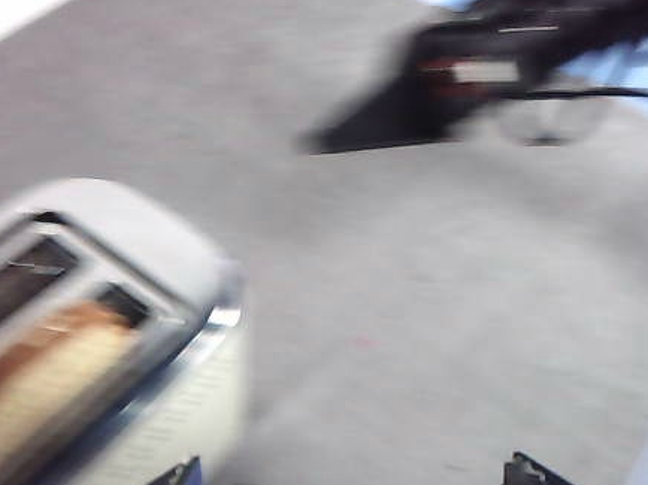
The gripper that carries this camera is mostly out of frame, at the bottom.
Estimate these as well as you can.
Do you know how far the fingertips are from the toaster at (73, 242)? I'd put it at 31.4 centimetres.
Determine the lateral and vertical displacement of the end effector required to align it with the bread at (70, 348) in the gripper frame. You'd move 13.4 centimetres left and 4.3 centimetres down.
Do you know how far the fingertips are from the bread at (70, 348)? I'd put it at 23.1 centimetres.
